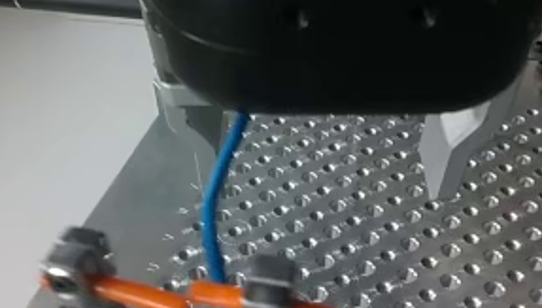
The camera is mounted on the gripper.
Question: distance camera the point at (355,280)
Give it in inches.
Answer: 10.9 inches.

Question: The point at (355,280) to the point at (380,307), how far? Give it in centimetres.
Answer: 1.8 centimetres.

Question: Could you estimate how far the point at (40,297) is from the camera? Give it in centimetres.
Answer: 27.9 centimetres.

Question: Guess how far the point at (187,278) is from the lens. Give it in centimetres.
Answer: 27.6 centimetres.

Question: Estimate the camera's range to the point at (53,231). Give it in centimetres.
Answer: 129.2 centimetres.

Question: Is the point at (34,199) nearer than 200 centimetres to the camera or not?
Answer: Yes.

